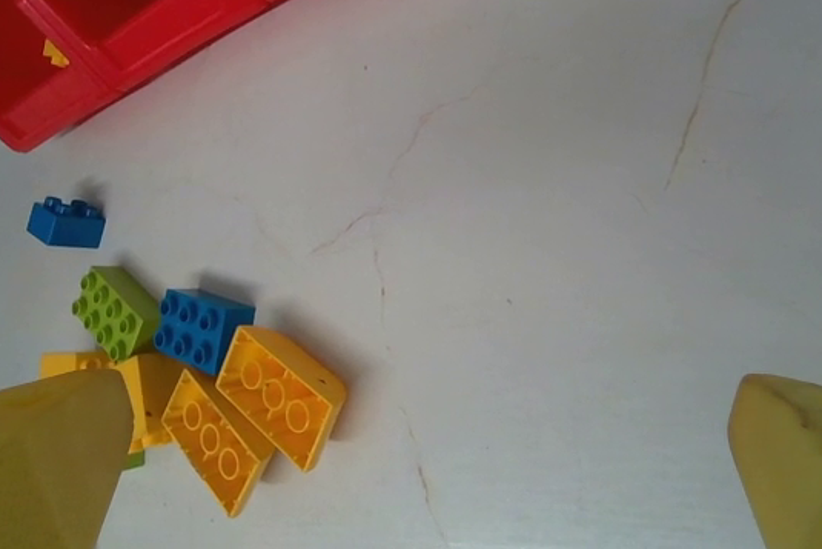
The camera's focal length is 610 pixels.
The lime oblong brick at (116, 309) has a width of 0.04 m.
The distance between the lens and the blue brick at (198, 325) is 0.28 m.
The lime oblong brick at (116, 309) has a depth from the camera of 0.33 m.
